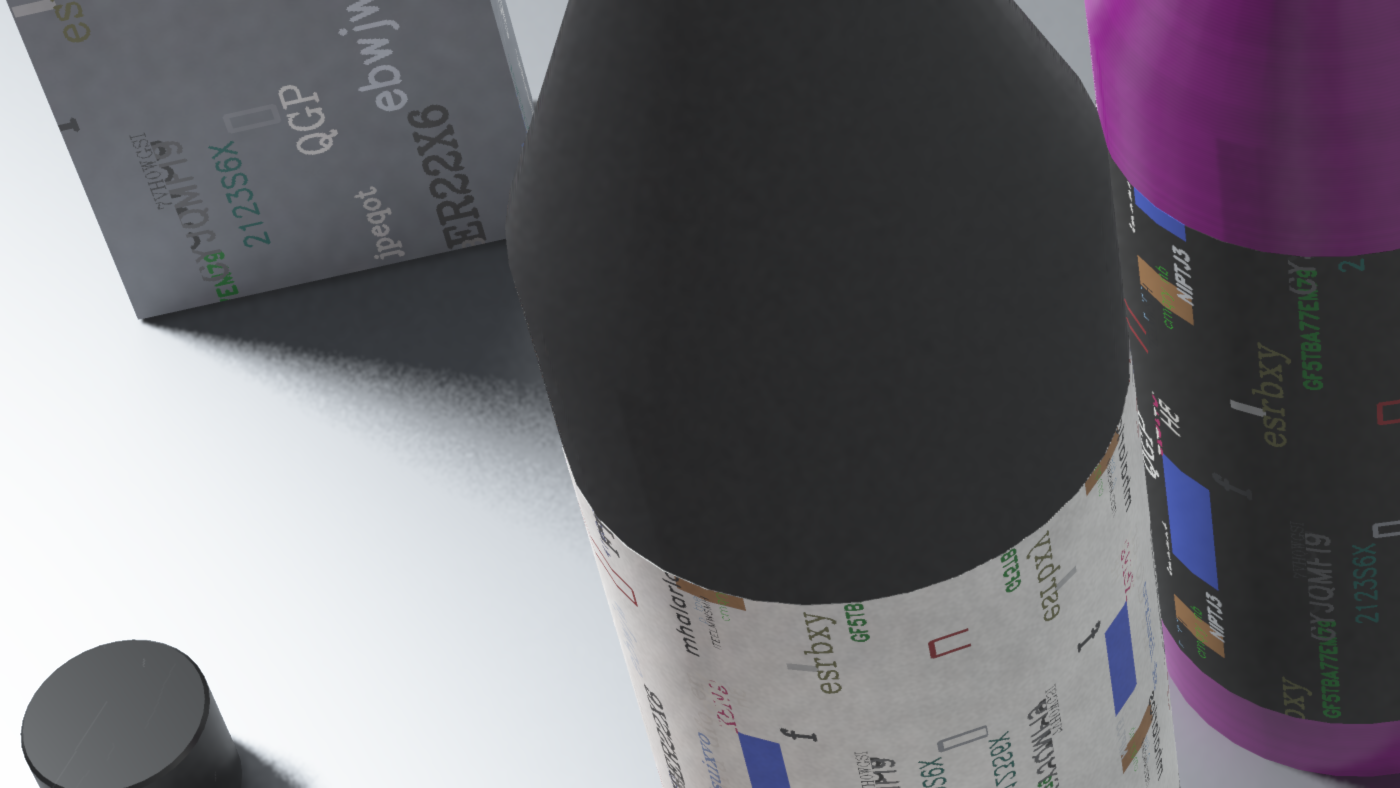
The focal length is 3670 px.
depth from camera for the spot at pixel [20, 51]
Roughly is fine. about 79cm
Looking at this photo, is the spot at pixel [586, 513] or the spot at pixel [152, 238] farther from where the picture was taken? the spot at pixel [152, 238]
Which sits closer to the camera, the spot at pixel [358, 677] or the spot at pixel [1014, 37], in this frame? the spot at pixel [1014, 37]
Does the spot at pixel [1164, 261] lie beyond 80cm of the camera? no
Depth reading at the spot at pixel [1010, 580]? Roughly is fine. about 47cm
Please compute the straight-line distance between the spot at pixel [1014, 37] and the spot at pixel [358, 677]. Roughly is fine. about 26cm
